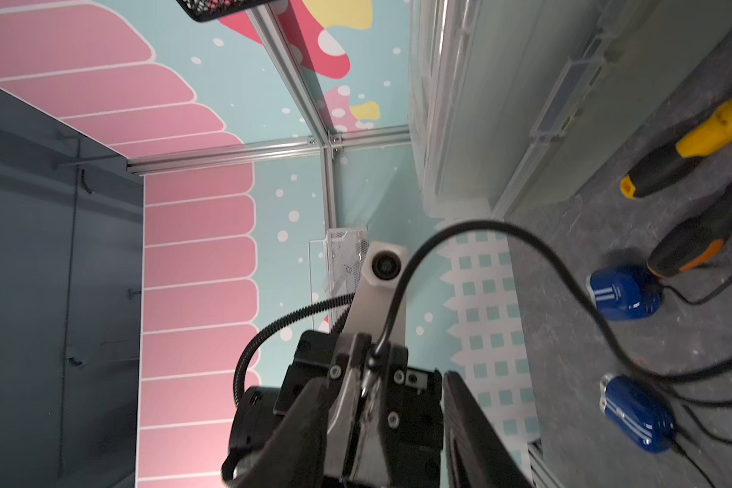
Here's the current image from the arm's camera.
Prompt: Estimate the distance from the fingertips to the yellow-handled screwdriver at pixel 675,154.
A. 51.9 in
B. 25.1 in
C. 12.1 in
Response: C.

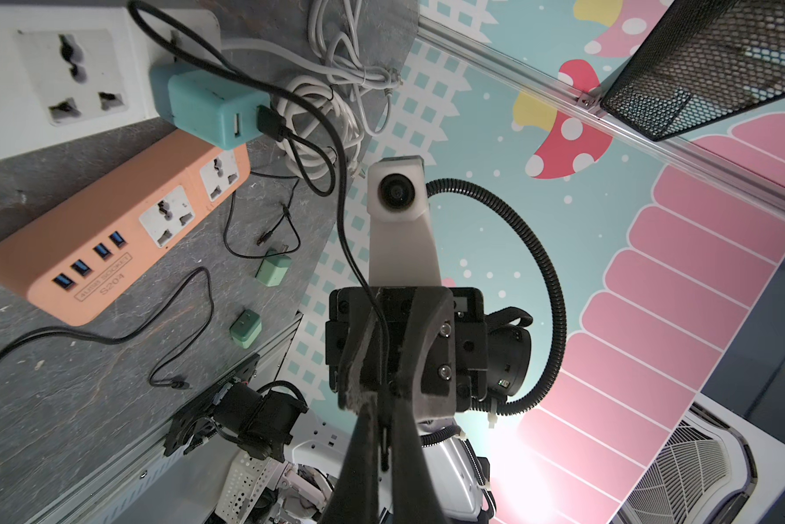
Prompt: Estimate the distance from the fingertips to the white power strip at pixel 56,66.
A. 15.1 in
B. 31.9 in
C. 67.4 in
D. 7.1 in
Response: D.

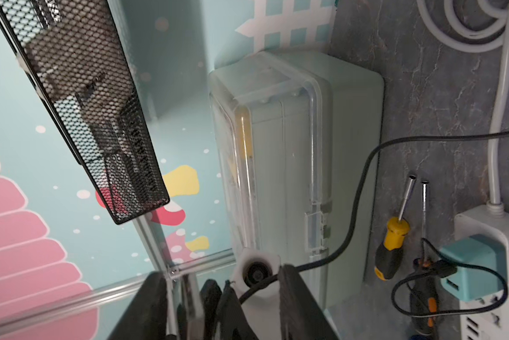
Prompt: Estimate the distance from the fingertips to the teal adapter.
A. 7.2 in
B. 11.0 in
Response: B.

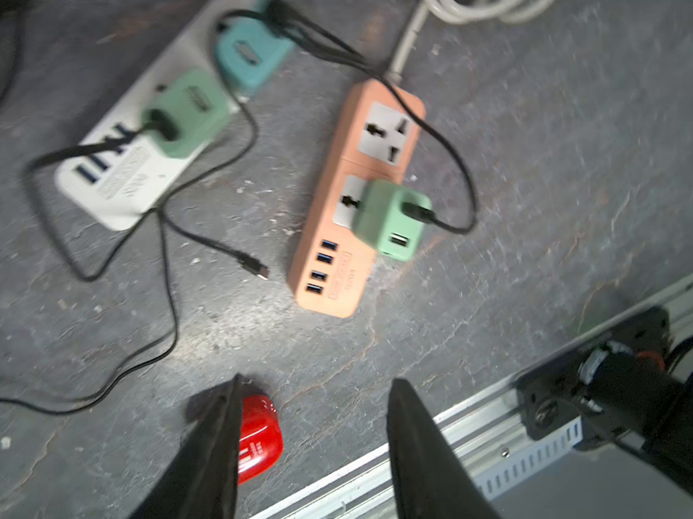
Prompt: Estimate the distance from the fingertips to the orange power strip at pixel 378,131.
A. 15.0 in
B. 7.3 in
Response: B.

